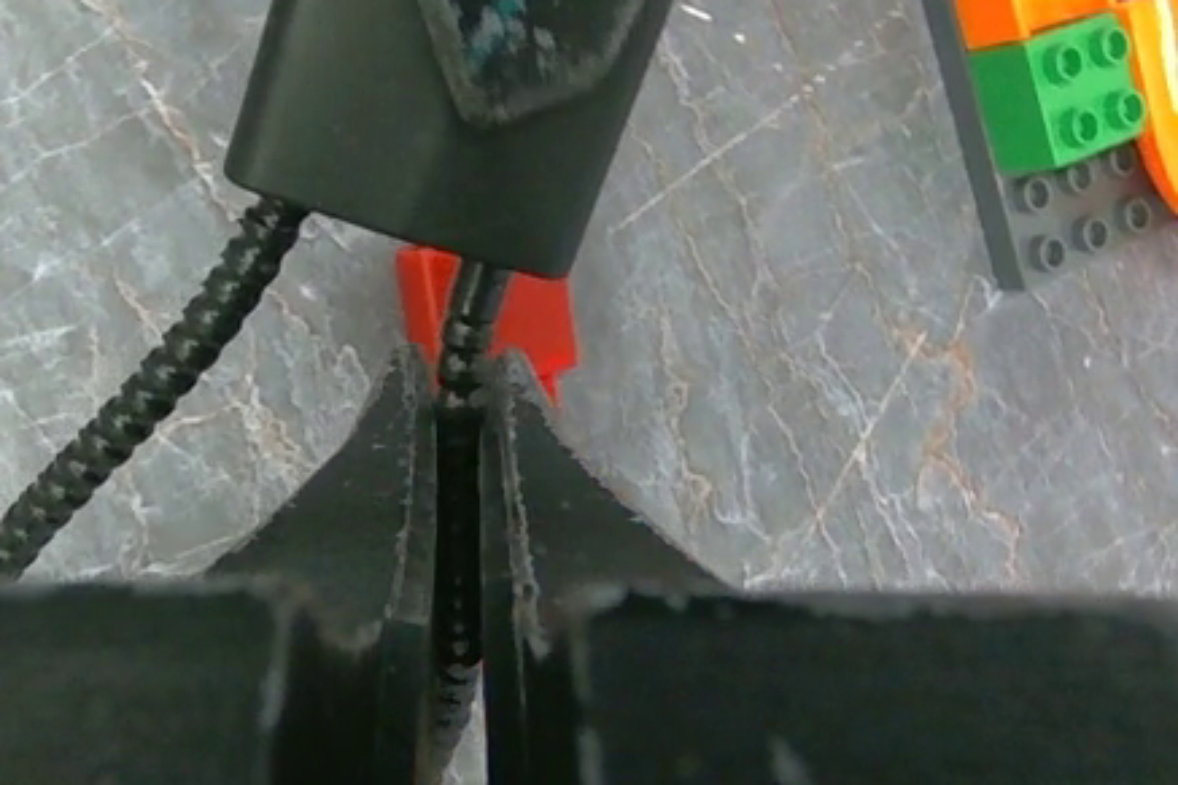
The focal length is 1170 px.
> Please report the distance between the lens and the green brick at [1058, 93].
27.9 cm.
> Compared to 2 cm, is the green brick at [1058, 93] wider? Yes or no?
Yes.
